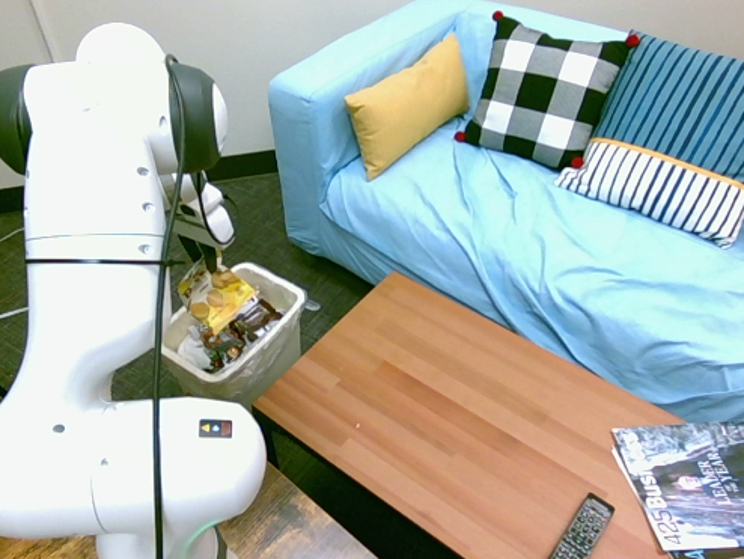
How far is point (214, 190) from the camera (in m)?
1.06
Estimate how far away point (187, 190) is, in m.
0.95
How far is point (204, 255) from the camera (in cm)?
117.5
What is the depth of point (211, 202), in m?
1.05
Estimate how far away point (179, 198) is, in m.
0.95
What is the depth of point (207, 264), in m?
1.19
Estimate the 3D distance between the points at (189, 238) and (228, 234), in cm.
11.8
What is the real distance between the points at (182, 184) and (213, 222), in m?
0.13
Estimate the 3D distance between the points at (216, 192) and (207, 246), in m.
0.14
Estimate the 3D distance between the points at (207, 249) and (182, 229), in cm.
6.1
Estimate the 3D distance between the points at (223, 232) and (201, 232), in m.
0.05
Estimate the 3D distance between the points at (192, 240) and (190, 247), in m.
0.02
